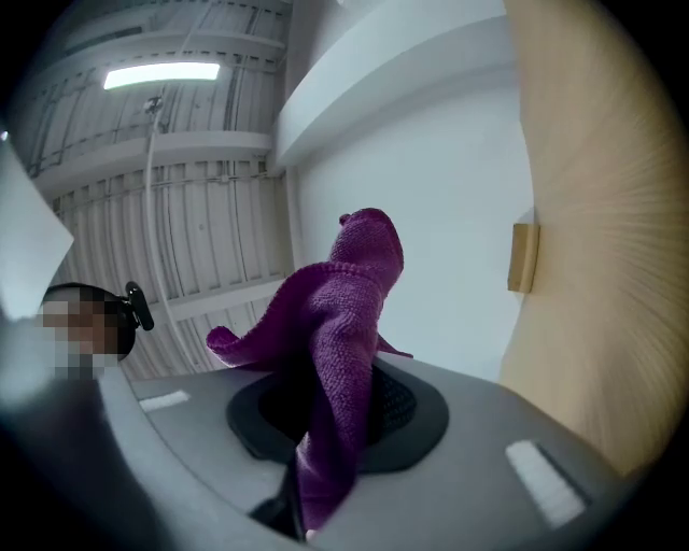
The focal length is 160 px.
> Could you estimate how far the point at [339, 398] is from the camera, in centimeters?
6.6 cm
